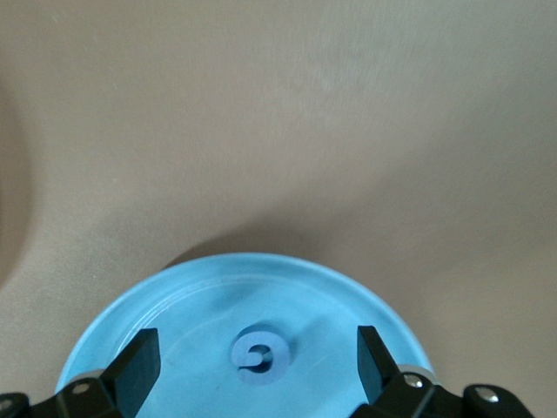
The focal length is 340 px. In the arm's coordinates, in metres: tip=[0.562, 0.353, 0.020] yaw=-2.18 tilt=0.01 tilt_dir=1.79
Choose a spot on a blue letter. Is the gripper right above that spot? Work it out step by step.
Blue letter: pixel (262, 355)
Spot straight below the gripper: (260, 316)
Offset right in the image: about 0.001 m
Offset up in the image: about -0.020 m
Image right, in the arm's axes = (cos(yaw), sin(yaw)) = (cos(-2.18), sin(-2.18)) = (-0.572, -0.820)
Image up, in the arm's axes = (-sin(yaw), cos(yaw)) = (0.820, -0.572)
Move = offset right * image right + offset up * image up = 0.001 * (-0.572, -0.820) + (-0.020) * (0.820, -0.572) = (-0.017, 0.011) m
Goal = tip + move = (0.562, 0.353) + (-0.017, 0.011) = (0.545, 0.364) m
Length of the move = sqrt((-0.017)^2 + 0.011^2) = 0.02025 m
Lined up (within 0.02 m)? 0.02025 >= 0.02, so no
